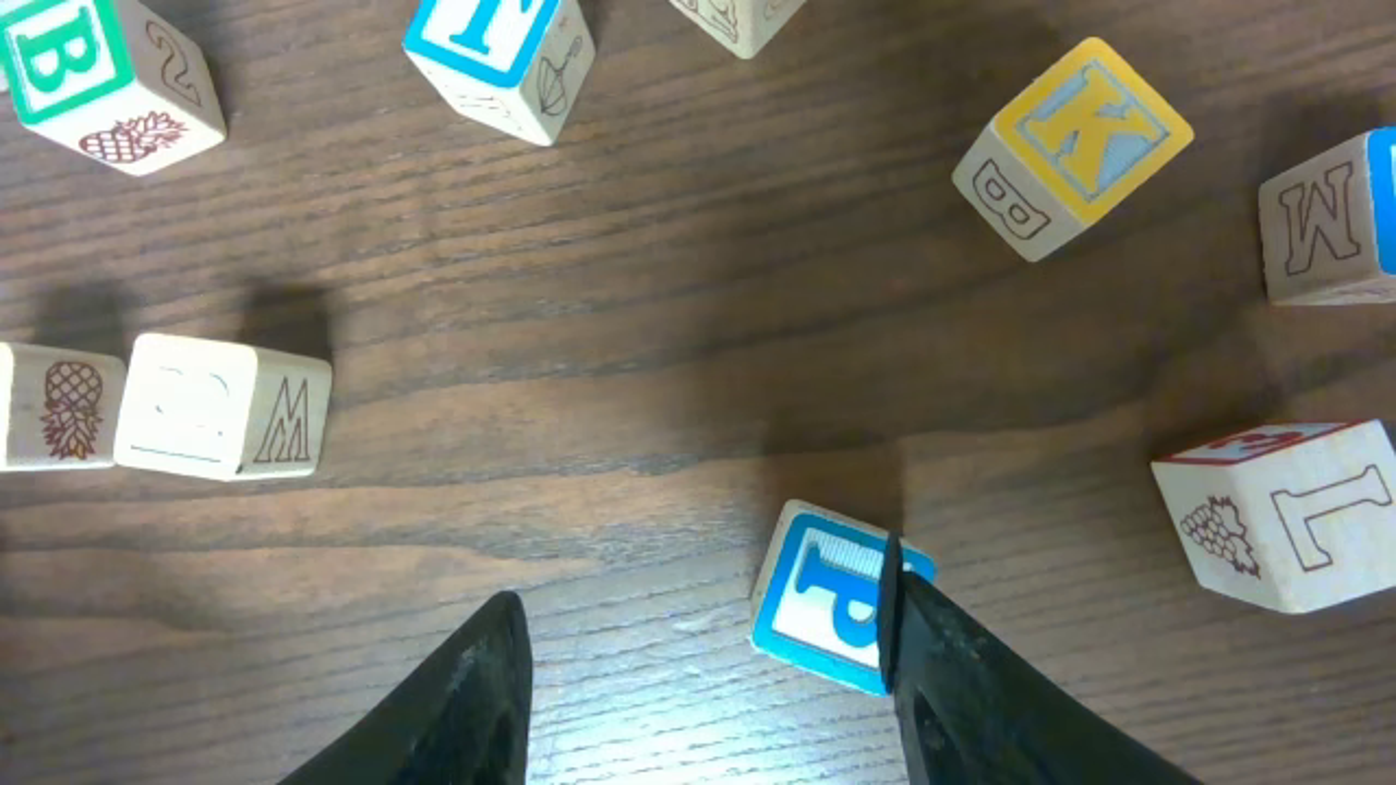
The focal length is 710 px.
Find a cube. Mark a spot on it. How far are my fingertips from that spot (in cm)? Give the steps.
Where the fingertips would meet: pixel (689, 649), depth ≈ 9.5 cm
Cube: pixel (821, 570), depth ≈ 14.0 cm
Forward = object depth − fingertip depth = 14.0 − 9.5 = 4.5 cm
Right of the fingertips ≈ 2.6 cm
Down from the fingertips ≈ 0.1 cm
Total distance = √(forward² + right² + down²) = √(4.5² + 2.6² + 0.1²) = 5.2 cm
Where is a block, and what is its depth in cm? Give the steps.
Position in the image: (1082, 138)
Edge pixels: (1019, 95), (1116, 206)
Size in the image = √((1116 − 1019)² + (206 − 95)²) = 147 px
Real size ≈ 3.0 cm
Depth = focal length × real size ÷ size in the image = 710 × 3.0 ÷ 147 = 14.5 cm
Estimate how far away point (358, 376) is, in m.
0.184
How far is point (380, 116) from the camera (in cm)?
18.9
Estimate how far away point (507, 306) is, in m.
0.182
